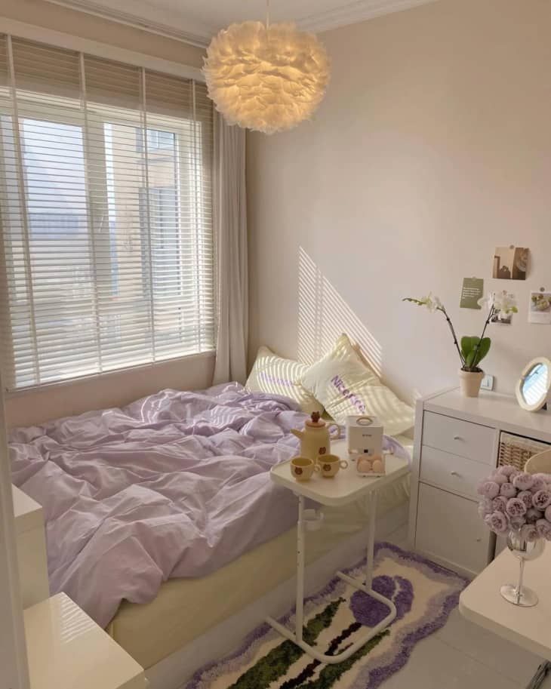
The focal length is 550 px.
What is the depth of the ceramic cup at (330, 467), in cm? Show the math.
Edge pixels: (317, 464), (347, 464)
Physical size ≈ 11.1 cm
Size in the image = 347 - 317 = 30 px
Depth = focal length × physical size / size in the image = 550 × 11.1 / 30 = 203.5 cm
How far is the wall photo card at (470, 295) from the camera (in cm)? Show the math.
Edge pixels: (471, 277), (471, 309)
Physical size ≈ 16.1 cm
Size in the image = 309 - 277 = 32 px
Depth = focal length × physical size / size in the image = 550 × 16.1 / 32 = 276.7 cm
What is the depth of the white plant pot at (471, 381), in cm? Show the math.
Edge pixels: (471, 371), (471, 397)
Physical size ≈ 12.7 cm
Size in the image = 397 - 371 = 26 px
Depth = focal length × physical size / size in the image = 550 × 12.7 / 26 = 268.7 cm
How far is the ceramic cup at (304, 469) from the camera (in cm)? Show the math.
Edge pixels: (290, 469), (318, 469)
Physical size ≈ 10.0 cm
Size in the image = 318 - 290 = 28 px
Depth = focal length × physical size / size in the image = 550 × 10.0 / 28 = 196.4 cm
